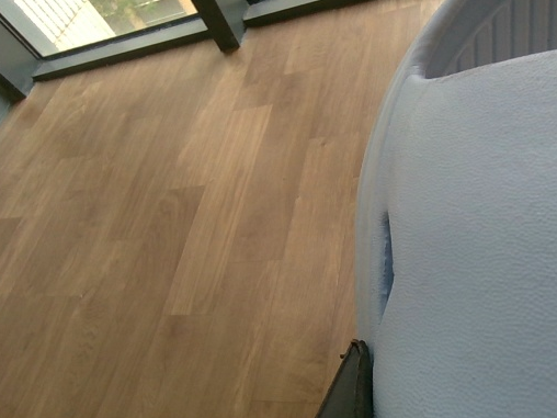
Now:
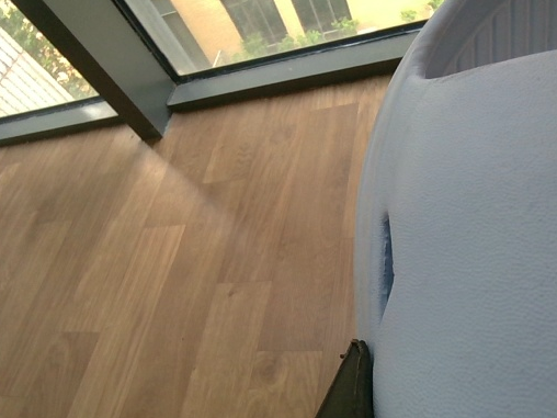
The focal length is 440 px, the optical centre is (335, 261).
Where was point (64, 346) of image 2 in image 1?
out of view
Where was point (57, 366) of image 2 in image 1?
out of view
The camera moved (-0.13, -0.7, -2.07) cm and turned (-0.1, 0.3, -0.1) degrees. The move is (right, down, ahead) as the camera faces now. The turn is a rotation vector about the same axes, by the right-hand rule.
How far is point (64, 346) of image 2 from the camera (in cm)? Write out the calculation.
In image 1: out of view, so can't triangulate
Depth by eye ≈ 6.3 cm
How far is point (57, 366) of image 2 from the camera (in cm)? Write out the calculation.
In image 1: out of view, so can't triangulate
Depth by eye ≈ 6.1 cm
